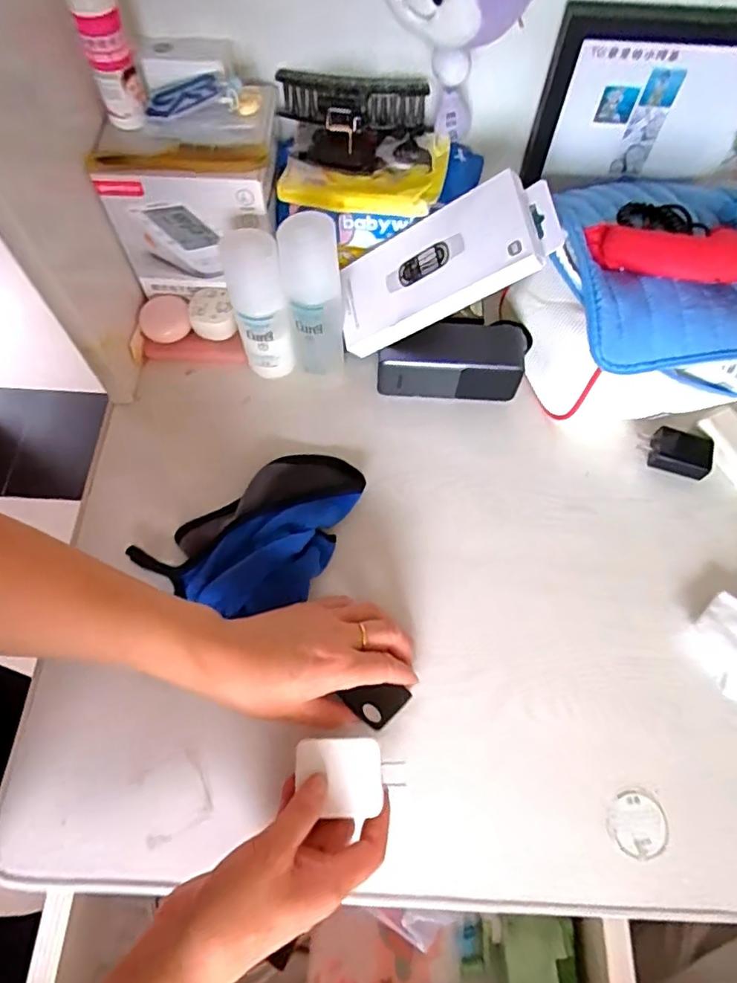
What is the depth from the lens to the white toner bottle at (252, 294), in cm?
48.5
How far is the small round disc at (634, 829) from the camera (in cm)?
39.7
